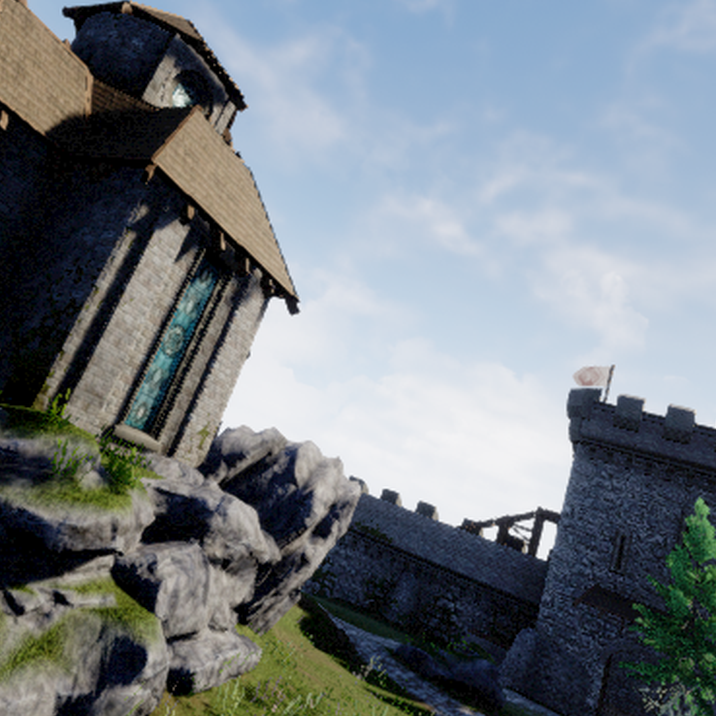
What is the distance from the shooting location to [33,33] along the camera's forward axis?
1405 cm

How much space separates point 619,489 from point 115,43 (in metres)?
34.6

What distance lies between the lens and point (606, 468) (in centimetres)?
3866

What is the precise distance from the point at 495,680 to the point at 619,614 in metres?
11.4

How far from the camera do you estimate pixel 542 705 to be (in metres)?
34.6

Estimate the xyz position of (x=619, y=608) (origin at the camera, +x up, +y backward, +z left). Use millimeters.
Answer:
(-12784, -35863, -13471)

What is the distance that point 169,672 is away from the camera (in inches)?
481

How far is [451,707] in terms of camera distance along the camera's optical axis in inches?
964

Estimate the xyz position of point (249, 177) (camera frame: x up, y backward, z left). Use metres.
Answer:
(5.58, -18.30, 3.39)

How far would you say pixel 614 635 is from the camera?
118 ft

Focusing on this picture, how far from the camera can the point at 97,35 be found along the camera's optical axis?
56.3 ft

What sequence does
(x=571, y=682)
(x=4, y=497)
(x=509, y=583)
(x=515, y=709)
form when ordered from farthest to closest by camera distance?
(x=509, y=583) → (x=571, y=682) → (x=515, y=709) → (x=4, y=497)

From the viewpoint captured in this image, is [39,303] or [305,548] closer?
[39,303]

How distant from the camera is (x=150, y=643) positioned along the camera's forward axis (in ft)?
34.8

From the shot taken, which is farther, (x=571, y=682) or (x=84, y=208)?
(x=571, y=682)

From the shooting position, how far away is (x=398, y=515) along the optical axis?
45.2m

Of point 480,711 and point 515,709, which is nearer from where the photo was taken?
point 480,711

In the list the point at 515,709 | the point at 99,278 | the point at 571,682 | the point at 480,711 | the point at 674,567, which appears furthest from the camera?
the point at 571,682

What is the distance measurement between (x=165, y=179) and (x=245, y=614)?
11499 millimetres

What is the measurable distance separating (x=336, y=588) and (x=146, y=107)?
1466 inches

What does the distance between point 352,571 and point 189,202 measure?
120ft

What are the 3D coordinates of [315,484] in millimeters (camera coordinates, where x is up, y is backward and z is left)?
(-3537, -18557, 1337)

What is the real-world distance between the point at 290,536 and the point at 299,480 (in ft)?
5.42
